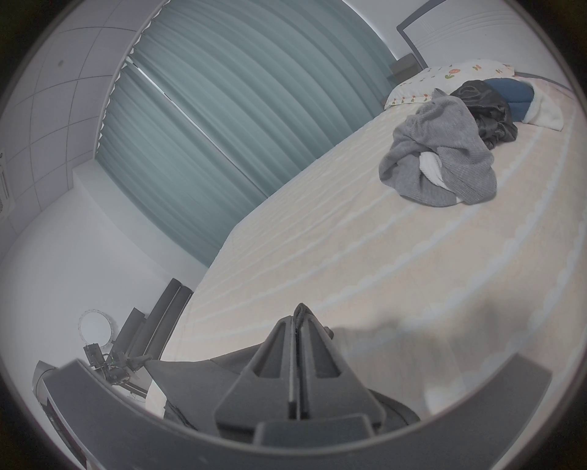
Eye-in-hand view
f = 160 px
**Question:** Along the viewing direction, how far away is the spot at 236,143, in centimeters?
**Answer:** Close to 129.7 centimeters.

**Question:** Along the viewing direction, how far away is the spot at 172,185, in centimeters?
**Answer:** Close to 157.1 centimeters.

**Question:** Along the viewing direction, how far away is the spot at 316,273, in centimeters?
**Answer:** Close to 28.1 centimeters.

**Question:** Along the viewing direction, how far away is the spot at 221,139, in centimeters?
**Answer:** Close to 128.0 centimeters.

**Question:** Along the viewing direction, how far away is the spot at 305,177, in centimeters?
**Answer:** Close to 86.7 centimeters.

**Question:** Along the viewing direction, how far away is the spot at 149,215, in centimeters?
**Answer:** Close to 179.8 centimeters.

